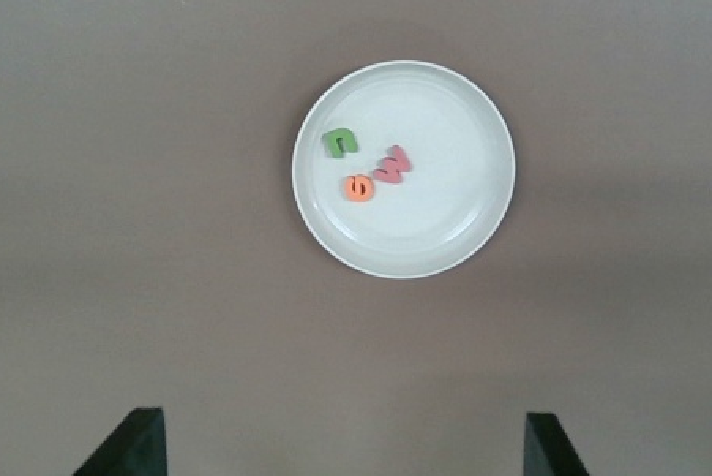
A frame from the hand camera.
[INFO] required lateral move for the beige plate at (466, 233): right
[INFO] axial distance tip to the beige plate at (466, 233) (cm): 40.7
